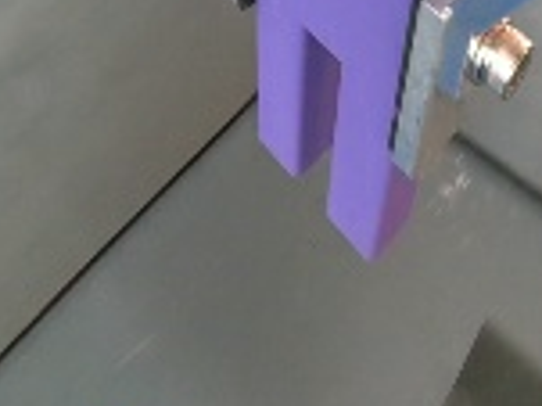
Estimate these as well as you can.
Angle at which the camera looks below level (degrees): 55
